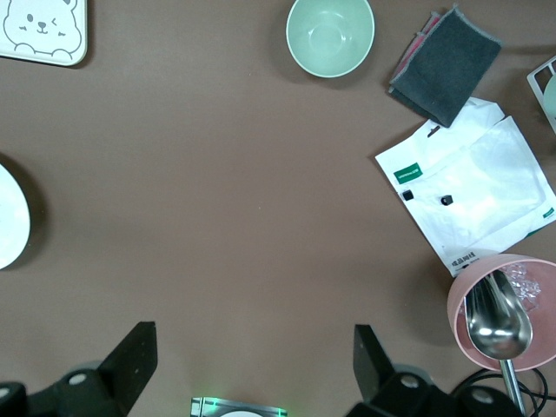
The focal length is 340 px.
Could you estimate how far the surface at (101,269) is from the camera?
In this image, the depth of the surface at (101,269) is roughly 0.610 m.
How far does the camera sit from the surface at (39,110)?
Along the camera's viewing axis, the surface at (39,110) is 0.540 m out.
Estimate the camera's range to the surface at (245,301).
Looking through the camera, the surface at (245,301) is about 0.623 m away.
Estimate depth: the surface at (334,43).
As far as I can tell, the surface at (334,43) is 0.499 m from the camera.
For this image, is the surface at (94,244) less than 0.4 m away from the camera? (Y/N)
N
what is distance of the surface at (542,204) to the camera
In this image, the depth of the surface at (542,204) is roughly 0.560 m.
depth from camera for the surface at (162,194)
Looking through the camera, the surface at (162,194) is about 0.573 m away.
